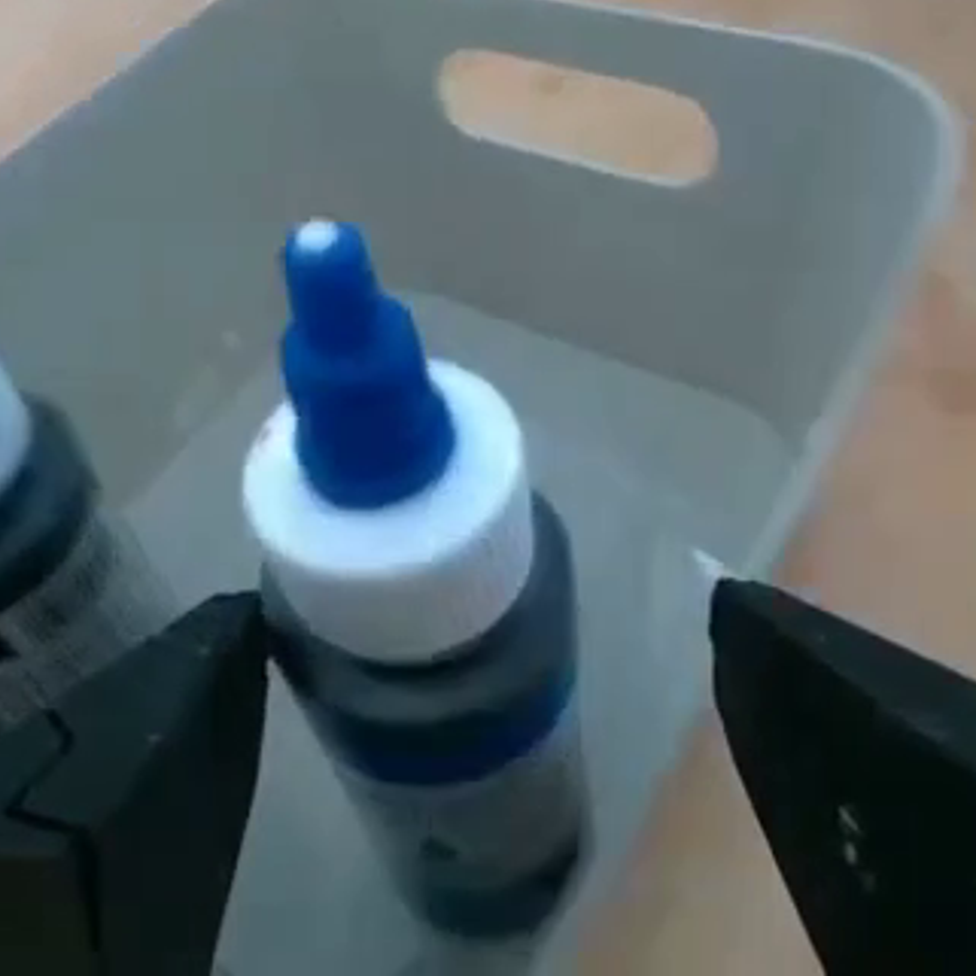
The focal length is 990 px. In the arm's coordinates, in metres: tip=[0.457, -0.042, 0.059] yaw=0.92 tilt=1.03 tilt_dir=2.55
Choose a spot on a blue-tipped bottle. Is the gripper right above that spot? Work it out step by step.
Blue-tipped bottle: at (399, 612)
Spot straight below the gripper: (481, 612)
Offset right in the image: about -0.008 m
Offset up in the image: about -0.013 m
Image right, in the arm's axes = (cos(yaw), sin(yaw)) = (cos(0.92), sin(0.92)) = (0.606, 0.796)
Image up, in the arm's axes = (-sin(yaw), cos(yaw)) = (-0.796, 0.606)
Move = offset right * image right + offset up * image up = -0.008 * (0.606, 0.796) + (-0.013) * (-0.796, 0.606) = (0.005, -0.014) m
Target = tip + move = (0.457, -0.042) + (0.005, -0.014) = (0.462, -0.056) m
Length of the move = sqrt(0.005^2 + (-0.014)^2) = 0.015 m
Lined up (within 0.02 m)? 0.015 < 0.02, so yes
